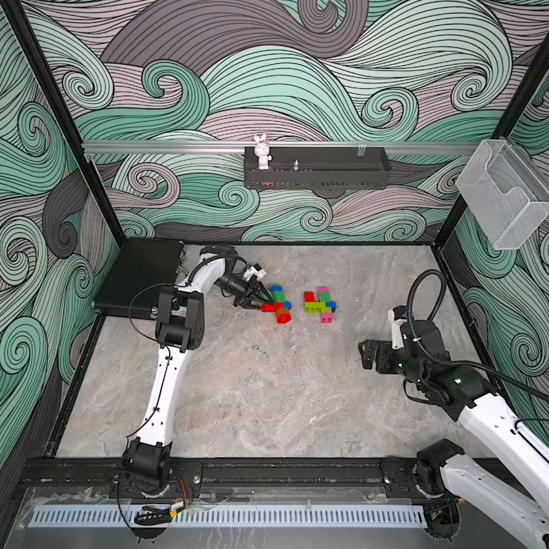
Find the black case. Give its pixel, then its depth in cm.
(143, 270), 109.2 cm
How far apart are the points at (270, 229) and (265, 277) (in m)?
0.196
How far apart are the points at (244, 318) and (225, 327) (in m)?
0.062
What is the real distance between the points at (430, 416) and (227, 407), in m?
0.516
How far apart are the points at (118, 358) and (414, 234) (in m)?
1.098
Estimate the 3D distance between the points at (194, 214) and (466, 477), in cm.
103.4
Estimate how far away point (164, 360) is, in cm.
69.5
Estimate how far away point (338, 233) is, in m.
1.258
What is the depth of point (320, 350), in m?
0.963
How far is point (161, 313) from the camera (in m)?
0.709
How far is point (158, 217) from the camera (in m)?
1.184
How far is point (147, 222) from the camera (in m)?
1.208
